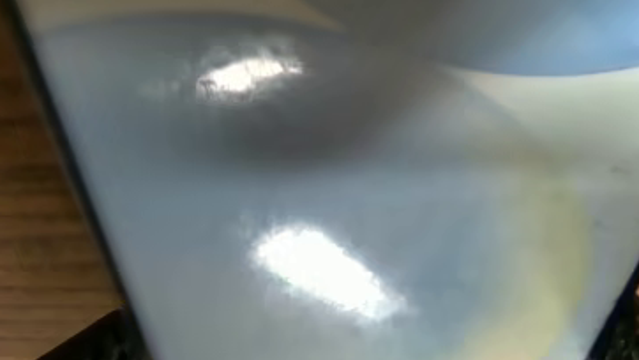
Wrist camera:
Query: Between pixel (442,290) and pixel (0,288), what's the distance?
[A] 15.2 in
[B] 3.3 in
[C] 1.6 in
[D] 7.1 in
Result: B
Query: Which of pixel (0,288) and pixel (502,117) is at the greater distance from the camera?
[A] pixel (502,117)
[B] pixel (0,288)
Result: B
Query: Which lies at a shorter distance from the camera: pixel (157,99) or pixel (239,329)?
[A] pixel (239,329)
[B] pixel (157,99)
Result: B
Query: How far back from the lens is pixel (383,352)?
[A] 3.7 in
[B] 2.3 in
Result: A
